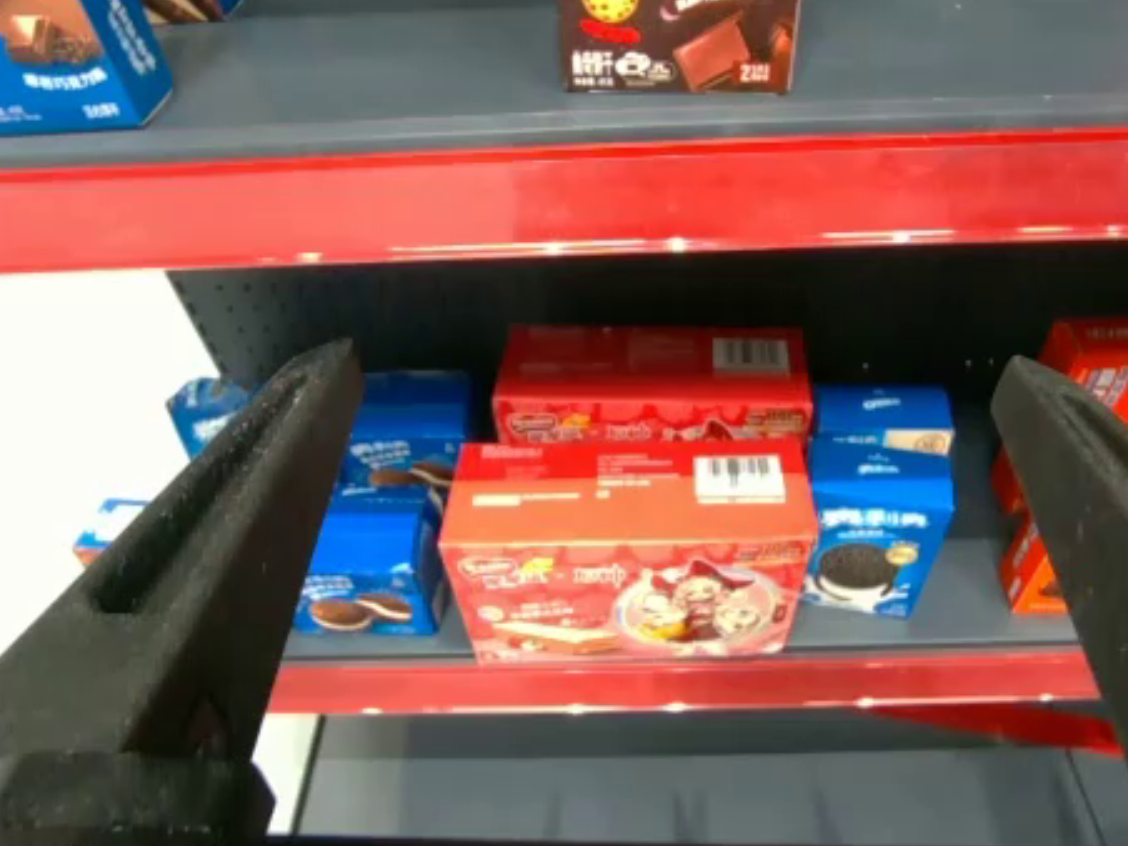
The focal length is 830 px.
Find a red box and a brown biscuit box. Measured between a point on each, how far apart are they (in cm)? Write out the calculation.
Red box: at (626, 549), depth: about 48.9 cm
Brown biscuit box: at (671, 26), depth: about 30.1 cm
Gap across the image: about 21.8 cm
Depth gap = 48.9 - 30.1 = 18.8 cm
Total distance = sqrt(gap across the image^2 + depth gap^2) = sqrt(21.8^2 + 18.8^2) = 28.8 cm
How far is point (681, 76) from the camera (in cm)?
31.3
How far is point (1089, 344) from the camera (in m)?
0.557
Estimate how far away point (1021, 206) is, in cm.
30.3
